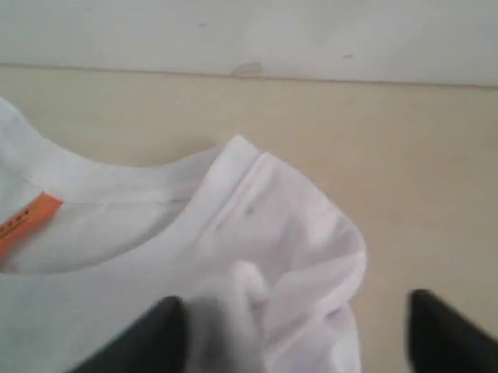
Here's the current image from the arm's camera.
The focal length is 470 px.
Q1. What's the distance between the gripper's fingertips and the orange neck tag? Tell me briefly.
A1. 7 in, roughly.

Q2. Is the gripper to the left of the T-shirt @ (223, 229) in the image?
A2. no

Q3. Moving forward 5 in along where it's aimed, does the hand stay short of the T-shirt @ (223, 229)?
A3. no

